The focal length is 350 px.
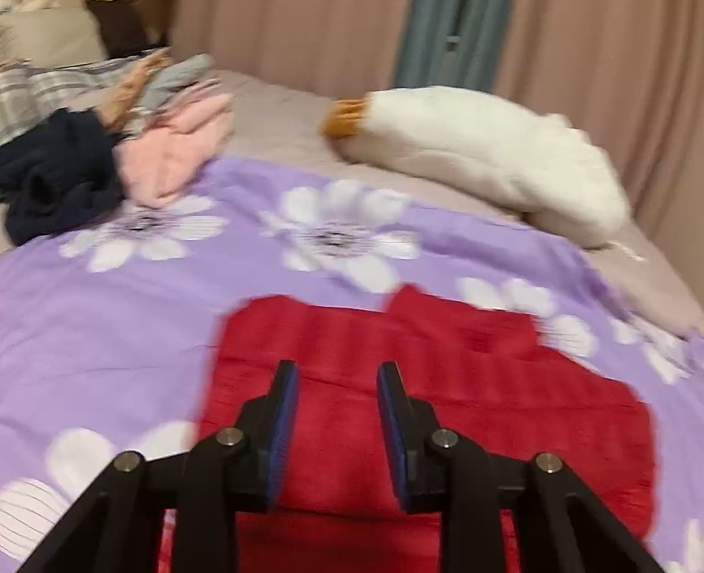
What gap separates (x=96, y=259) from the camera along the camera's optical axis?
0.355 meters

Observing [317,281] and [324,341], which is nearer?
[324,341]

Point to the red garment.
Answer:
[493, 425]

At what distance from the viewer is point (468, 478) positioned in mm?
63

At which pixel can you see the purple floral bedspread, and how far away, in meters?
[77,322], 0.276 meters

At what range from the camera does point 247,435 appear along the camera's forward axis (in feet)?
0.250

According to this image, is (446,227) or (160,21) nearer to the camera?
(446,227)

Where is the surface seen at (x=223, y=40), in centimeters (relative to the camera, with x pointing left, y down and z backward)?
(49.8, -96.8, -105.2)

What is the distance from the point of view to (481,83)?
98.4 cm

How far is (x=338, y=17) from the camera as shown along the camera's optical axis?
95.4cm

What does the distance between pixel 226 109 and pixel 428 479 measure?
0.694m

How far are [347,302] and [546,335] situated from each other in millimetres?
260

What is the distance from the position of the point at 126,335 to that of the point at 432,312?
0.995 feet

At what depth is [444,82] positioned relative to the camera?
101.1 cm

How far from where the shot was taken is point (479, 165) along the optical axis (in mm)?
500

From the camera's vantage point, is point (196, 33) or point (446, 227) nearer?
point (446, 227)

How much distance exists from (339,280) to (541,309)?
0.285 m

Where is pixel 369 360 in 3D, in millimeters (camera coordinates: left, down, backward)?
(-13, 52, -246)

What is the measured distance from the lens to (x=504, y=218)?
50.6cm
